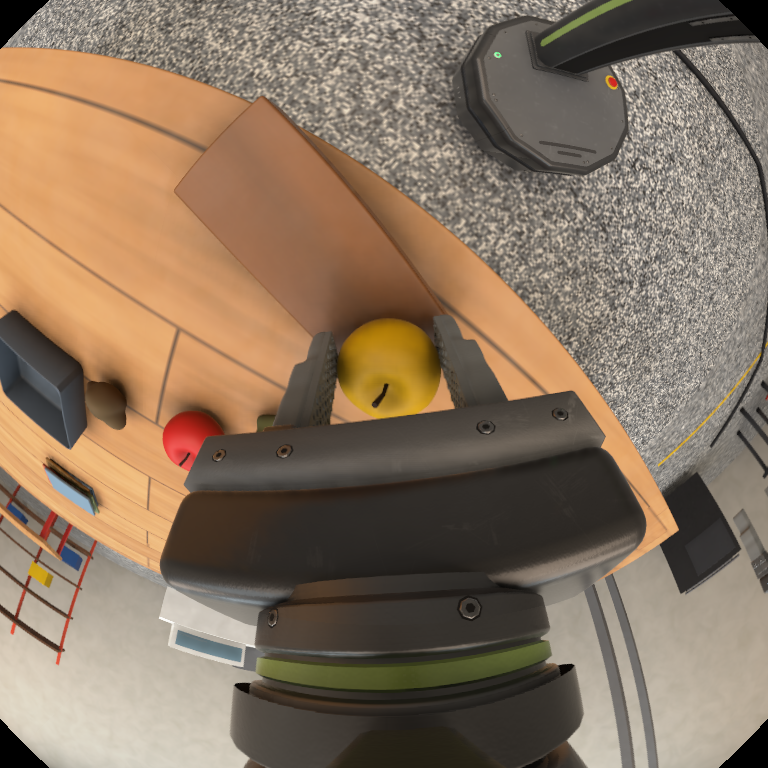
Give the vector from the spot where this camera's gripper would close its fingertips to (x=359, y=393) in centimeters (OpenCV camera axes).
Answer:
(-1.2, 2.8, -1.4)

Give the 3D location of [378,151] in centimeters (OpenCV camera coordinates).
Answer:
(-1.7, -73.5, 77.8)

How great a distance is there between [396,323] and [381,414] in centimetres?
4.7

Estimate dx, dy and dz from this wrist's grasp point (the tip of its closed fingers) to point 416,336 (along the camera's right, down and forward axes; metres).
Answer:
(0.014, 0.002, -0.023)

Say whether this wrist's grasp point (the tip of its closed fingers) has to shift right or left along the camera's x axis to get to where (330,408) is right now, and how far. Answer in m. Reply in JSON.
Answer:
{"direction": "left", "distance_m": 0.024}

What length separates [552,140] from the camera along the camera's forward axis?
1.778ft

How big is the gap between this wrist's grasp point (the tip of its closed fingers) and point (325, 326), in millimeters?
36

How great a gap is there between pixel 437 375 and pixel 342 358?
0.151 feet

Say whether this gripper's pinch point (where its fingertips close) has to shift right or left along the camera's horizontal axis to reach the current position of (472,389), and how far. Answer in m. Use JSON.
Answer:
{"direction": "right", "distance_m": 0.030}

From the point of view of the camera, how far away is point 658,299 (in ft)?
3.490

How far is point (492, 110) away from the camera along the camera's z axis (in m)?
0.513

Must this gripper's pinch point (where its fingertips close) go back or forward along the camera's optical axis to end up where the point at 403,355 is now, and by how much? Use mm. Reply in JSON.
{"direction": "back", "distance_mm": 29}

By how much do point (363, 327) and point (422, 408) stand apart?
50mm

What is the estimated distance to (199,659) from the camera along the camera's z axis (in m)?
3.594

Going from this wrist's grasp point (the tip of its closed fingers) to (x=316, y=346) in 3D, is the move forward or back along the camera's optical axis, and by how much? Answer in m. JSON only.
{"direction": "back", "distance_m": 0.018}

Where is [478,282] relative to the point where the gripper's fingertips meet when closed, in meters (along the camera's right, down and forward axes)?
(0.063, -0.044, 0.029)

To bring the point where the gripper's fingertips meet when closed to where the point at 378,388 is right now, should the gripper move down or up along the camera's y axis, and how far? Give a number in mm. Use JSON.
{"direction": "down", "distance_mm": 26}

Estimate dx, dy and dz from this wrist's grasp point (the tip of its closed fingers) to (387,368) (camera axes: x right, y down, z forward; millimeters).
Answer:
(1, 17, -28)

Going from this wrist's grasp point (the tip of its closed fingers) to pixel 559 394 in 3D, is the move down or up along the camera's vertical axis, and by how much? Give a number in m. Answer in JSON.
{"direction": "down", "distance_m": 0.027}

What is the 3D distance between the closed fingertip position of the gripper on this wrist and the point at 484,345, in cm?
9.5
